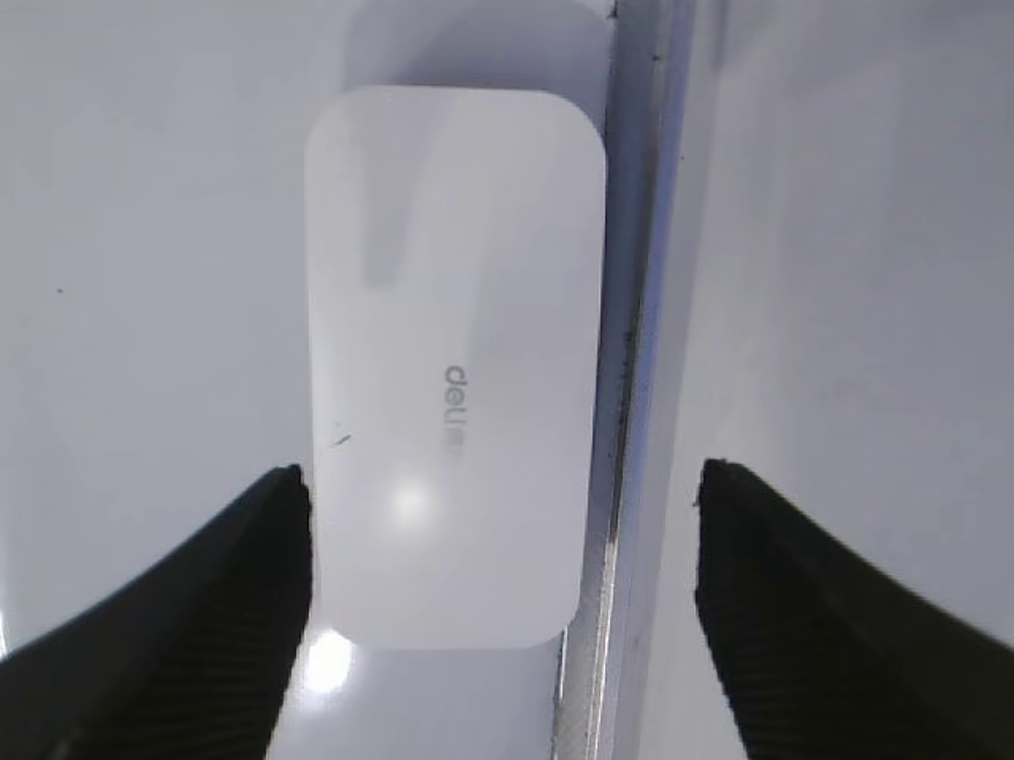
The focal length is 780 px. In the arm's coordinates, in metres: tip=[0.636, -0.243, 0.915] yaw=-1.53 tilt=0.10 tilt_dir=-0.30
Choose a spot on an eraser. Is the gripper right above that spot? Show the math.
Eraser: at (452, 428)
Spot straight below the gripper: (489, 373)
Error right in the picture ≈ -0.009 m
Error up in the picture ≈ -0.014 m
Picture right, in the arm's axes = (cos(yaw), sin(yaw)) = (cos(-1.53), sin(-1.53)) = (0.041, -0.999)
Picture up, in the arm's axes = (-sin(yaw), cos(yaw)) = (0.999, 0.041)
Move = error right * picture right + error up * picture up = -0.009 * (0.041, -0.999) + (-0.014) * (0.999, 0.041) = (-0.014, 0.008) m
New position = tip + move = (0.636, -0.243) + (-0.014, 0.008) = (0.622, -0.235) m
Length of the move = sqrt((-0.014)^2 + 0.008^2) = 0.016 m
Lined up (within 0.02 m)? 0.016 < 0.02, so yes
